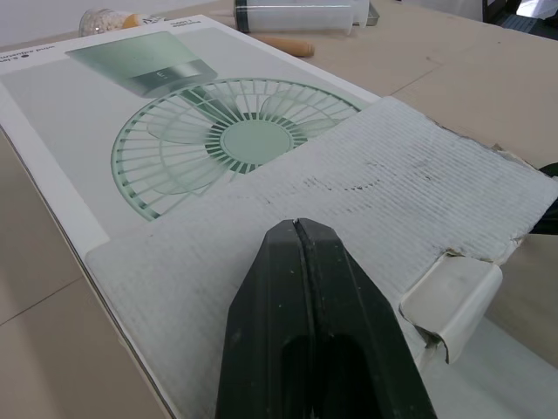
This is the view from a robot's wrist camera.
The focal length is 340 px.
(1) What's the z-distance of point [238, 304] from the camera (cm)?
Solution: Approx. 7.2 centimeters
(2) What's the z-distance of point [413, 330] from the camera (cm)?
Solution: Approx. 8.5 centimeters
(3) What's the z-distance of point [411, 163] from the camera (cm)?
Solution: Approx. 13.3 centimeters
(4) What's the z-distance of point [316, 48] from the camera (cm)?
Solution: Approx. 43.0 centimeters
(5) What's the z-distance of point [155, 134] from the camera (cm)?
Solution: Approx. 13.8 centimeters
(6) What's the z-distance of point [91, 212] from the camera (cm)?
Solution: Approx. 10.8 centimeters
